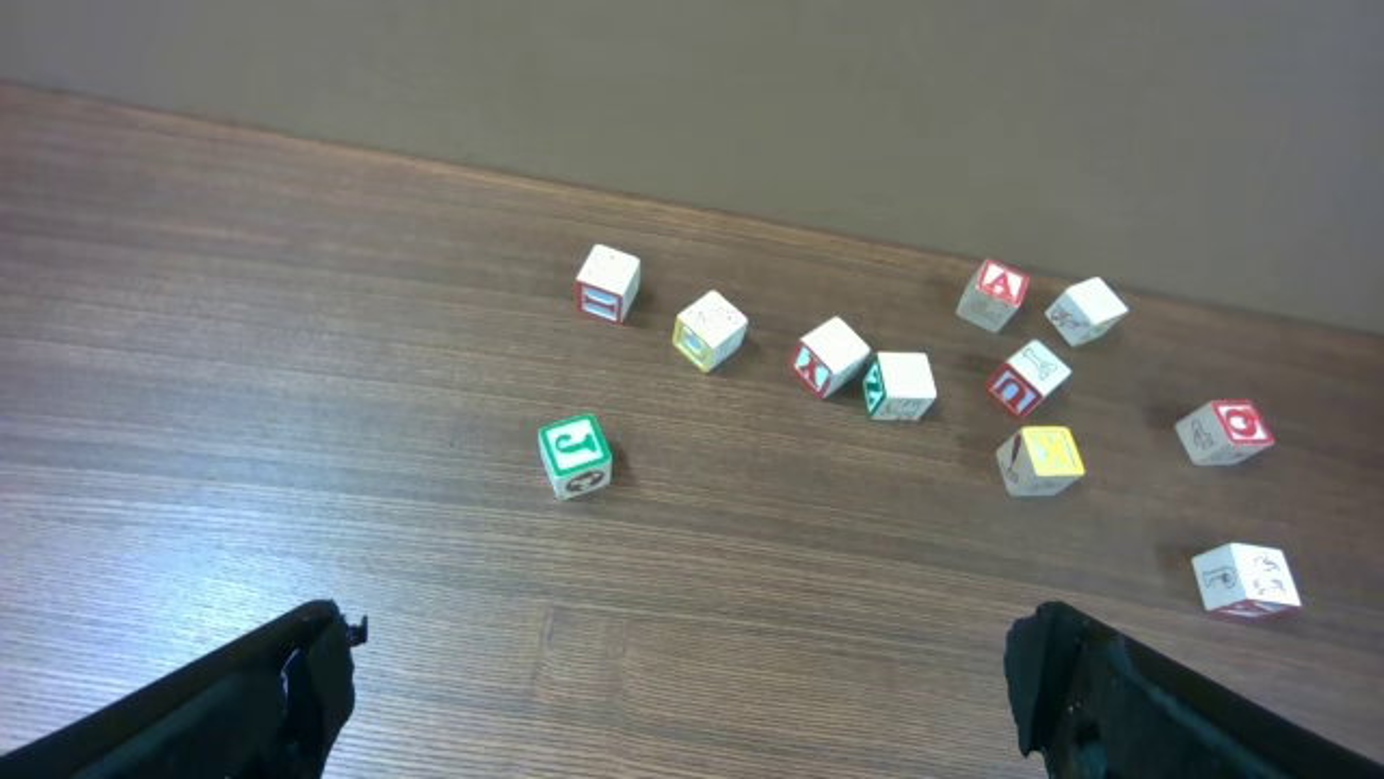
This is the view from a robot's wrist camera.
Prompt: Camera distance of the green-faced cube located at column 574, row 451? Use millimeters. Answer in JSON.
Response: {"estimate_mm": 352}

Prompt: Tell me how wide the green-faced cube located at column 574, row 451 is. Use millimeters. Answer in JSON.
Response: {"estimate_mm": 31}

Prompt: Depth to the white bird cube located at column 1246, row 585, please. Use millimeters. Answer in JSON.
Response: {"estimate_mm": 357}

